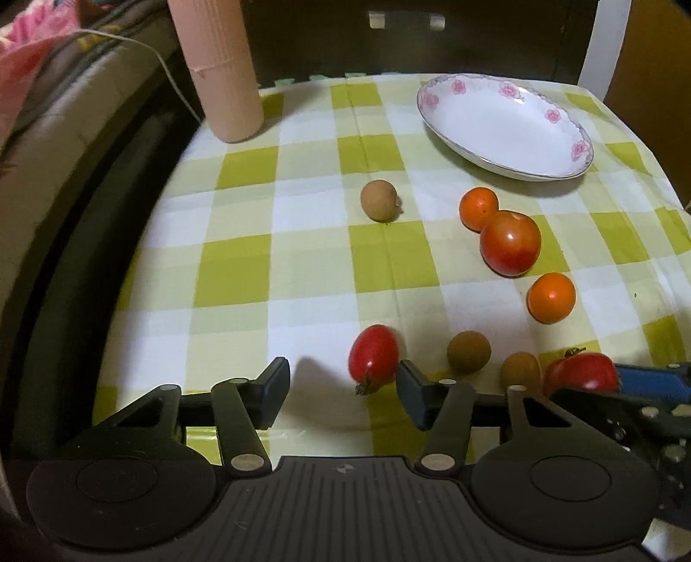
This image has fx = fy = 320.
Is there more horizontal room between the orange fruit at pixel column 553, row 293 and the left edge of the photo than between it and the right edge?
Answer: Yes
If this image were projected onto a thin screen and watched from behind the screen, would the red cherry tomato at pixel column 372, row 362 appear to the right or left of the orange fruit at pixel column 553, row 293?
Answer: Right
If someone viewed this photo upside down, would the large tomato at pixel column 509, row 238 look lower than the red cherry tomato at pixel column 372, row 362 to them?
Answer: Yes
To pass between the red cherry tomato at pixel column 372, row 362 and the large tomato at pixel column 509, row 238 without going around either, which side of the large tomato at pixel column 509, row 238 should the fingers skim past, left or right?
Answer: Left
